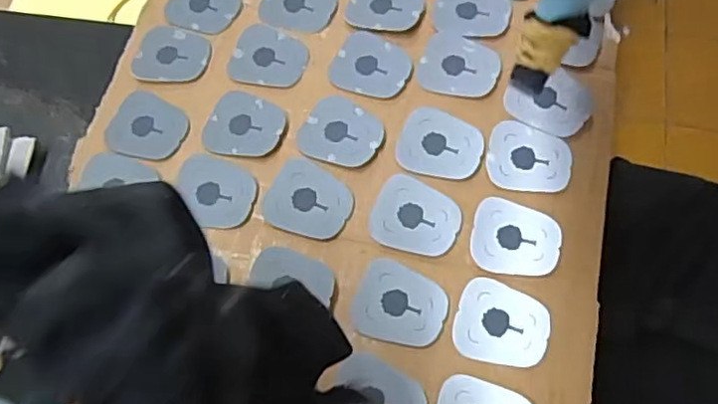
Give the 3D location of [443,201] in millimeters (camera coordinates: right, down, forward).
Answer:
(38, 0, 283)

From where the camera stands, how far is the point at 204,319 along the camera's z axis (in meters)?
0.116

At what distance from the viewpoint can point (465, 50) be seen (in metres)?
0.313

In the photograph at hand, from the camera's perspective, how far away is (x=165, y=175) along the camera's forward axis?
0.291m

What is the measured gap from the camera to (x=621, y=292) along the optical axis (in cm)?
39.0

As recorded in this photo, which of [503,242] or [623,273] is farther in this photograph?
[623,273]

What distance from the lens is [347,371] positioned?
0.254m

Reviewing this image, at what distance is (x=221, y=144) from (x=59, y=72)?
0.104 meters

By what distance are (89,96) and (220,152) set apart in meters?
0.084

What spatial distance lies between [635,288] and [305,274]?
0.745 feet

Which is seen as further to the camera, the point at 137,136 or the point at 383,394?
the point at 137,136

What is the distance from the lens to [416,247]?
0.909 feet

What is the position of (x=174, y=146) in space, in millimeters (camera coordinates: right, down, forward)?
(-89, -27, 296)

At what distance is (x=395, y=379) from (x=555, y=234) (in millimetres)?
96

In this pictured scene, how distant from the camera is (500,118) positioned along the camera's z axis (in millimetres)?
299

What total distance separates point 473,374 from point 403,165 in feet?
0.318

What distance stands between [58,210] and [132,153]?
18.0 cm

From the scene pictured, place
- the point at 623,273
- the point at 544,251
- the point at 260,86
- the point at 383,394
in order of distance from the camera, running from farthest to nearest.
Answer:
1. the point at 623,273
2. the point at 260,86
3. the point at 544,251
4. the point at 383,394

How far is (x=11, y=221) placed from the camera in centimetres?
11.8

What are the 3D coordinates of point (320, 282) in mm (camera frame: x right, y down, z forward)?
(-17, 34, 268)

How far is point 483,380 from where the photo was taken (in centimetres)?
25.7

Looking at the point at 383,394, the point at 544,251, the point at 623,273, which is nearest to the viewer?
the point at 383,394
